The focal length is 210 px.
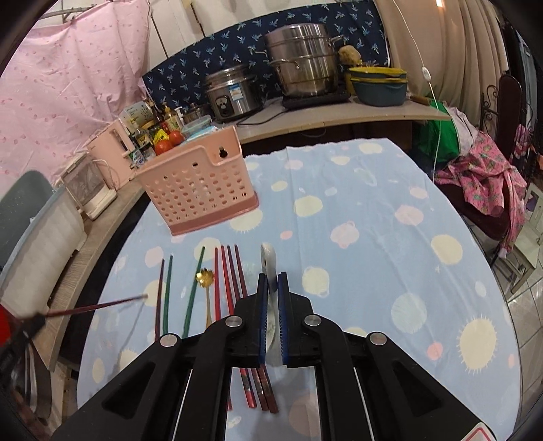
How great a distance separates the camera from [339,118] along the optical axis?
1.922ft

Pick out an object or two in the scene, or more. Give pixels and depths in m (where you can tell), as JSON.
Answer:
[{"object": "table", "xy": [373, 210], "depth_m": 0.302}, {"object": "white spoon", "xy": [268, 260]}, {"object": "pink basket", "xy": [200, 190], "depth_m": 0.337}]

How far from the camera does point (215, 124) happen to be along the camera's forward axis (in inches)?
36.51

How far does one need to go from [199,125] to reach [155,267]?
0.69 metres

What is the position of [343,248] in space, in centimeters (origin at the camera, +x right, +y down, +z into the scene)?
(9.4, 2.7, 26.9)

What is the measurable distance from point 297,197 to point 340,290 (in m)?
0.20

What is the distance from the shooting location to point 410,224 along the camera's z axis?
0.860 feet

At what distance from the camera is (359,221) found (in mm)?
295

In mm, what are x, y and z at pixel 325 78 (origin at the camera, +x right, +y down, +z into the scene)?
(209, -593, 664)

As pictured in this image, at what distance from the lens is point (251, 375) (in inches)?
7.22

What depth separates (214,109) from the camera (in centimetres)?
85.2

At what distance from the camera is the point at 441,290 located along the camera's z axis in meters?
0.18

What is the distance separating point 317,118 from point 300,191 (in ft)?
1.28

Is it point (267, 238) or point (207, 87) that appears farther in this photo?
point (207, 87)

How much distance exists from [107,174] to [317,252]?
0.81 m

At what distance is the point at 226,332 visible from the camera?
0.222 ft

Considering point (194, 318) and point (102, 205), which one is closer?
point (194, 318)

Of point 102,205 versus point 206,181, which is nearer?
point 206,181
